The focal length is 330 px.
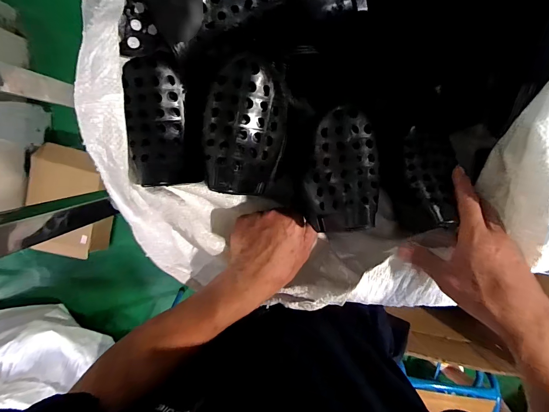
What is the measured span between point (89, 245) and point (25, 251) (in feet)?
0.780

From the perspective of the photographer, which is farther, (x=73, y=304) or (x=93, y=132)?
(x=73, y=304)

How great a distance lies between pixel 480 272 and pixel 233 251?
10.12 inches

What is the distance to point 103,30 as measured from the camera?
25.9 cm

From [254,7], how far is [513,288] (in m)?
0.352

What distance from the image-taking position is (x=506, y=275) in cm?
29.4

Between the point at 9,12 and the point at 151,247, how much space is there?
1.499m

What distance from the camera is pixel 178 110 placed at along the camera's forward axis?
32.7 centimetres

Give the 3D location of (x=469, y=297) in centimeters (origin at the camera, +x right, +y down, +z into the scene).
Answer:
(18.8, 8.8, 30.4)

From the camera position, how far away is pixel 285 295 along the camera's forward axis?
390 mm

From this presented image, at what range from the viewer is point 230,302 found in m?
0.350

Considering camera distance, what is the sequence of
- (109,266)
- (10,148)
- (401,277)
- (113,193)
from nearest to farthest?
(113,193)
(401,277)
(10,148)
(109,266)

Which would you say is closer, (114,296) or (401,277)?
(401,277)

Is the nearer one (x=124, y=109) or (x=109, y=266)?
(x=124, y=109)

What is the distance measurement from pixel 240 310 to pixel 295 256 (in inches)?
3.31

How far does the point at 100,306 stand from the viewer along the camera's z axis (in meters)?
1.601

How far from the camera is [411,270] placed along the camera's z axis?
0.373m

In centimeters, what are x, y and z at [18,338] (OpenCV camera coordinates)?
(-86.4, 44.8, 115.2)

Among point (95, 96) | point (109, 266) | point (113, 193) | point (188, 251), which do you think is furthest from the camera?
point (109, 266)

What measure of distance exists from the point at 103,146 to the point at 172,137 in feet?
0.201

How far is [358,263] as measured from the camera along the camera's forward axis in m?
0.444

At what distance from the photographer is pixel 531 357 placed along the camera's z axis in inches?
10.90

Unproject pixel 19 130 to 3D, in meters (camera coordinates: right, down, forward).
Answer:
(-0.926, -0.276, 1.239)
